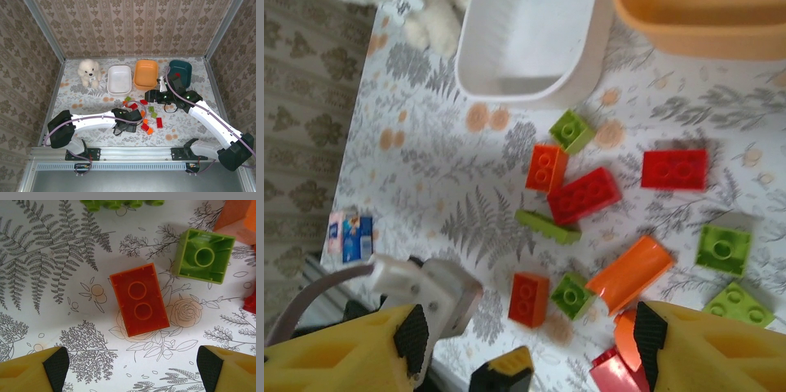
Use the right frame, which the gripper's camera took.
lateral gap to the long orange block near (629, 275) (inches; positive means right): +3.3
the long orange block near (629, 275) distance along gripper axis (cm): 14.1
